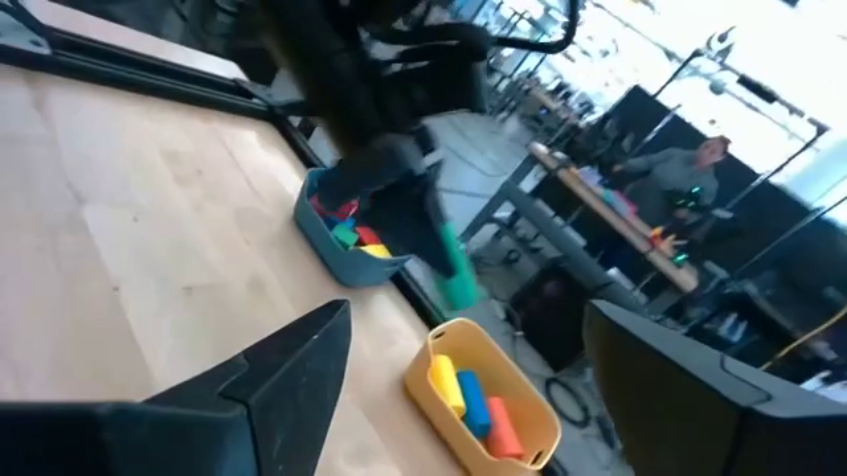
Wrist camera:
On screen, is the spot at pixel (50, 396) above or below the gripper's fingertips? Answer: Below
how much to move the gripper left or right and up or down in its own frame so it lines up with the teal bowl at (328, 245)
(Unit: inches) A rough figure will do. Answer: Left by 5 inches; down by 5 inches
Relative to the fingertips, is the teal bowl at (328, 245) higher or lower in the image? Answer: Higher
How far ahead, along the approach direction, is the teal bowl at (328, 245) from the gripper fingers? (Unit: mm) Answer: 351 millimeters
